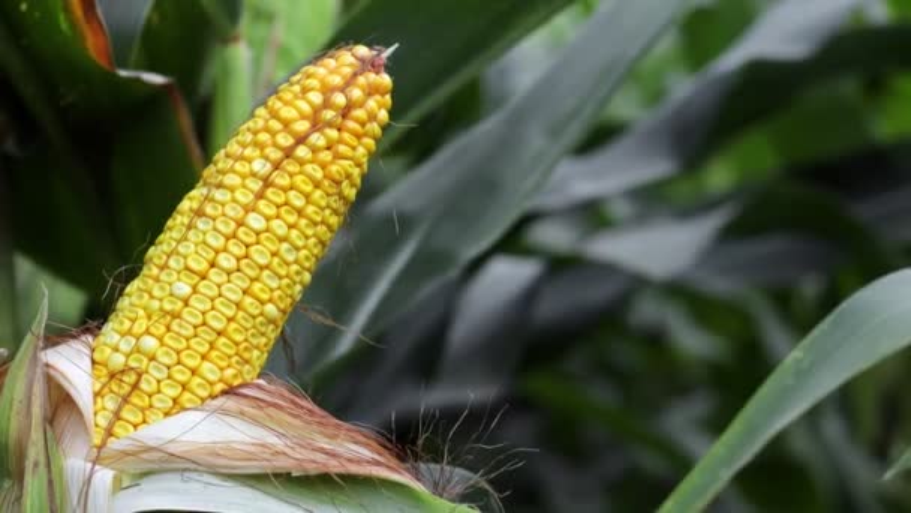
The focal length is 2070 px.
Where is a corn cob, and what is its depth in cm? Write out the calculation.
Location: (241, 246)
Opposite edges: (101, 444), (379, 48)
Apparent size = sqrt((379 - 101)^2 + (444 - 48)^2) = 484 px
Actual size: about 15.5 cm
Distance = focal length * actual size / apparent size = 2070 * 15.5 / 484 = 66.3 cm
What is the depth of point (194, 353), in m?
0.656
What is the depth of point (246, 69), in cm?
86.2
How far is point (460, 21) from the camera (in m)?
0.845
